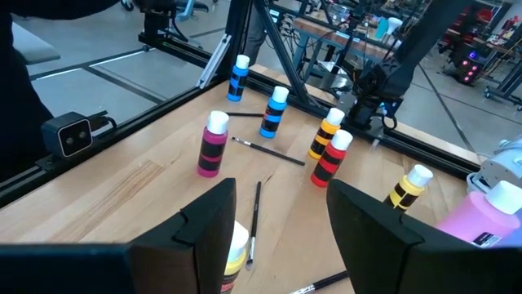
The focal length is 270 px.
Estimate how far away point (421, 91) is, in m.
4.09
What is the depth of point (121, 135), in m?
0.42
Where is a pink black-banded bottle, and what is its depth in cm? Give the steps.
Location: (214, 131)
Opposite edges: (202, 142), (225, 146)
Size in the image = √((225 - 202)² + (146 - 142)²) = 23 px
True size ≈ 3.1 cm
Depth = focal length · true size / size in the image = 270 · 3.1 / 23 = 36.4 cm
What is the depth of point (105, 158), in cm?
37.7
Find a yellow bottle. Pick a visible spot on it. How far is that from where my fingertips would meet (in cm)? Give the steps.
Where the fingertips would meet: pixel (285, 190), depth ≈ 10.9 cm
Yellow bottle: pixel (330, 125), depth ≈ 46.9 cm
Ahead = object depth - fingertip depth = 46.9 - 10.9 = 36.0 cm
Right of the fingertips ≈ 11.5 cm
Down from the fingertips ≈ -5.3 cm
Distance = √(ahead² + right² + down²) = √(36.0² + 11.5² + (-5.3)²) = 38.2 cm
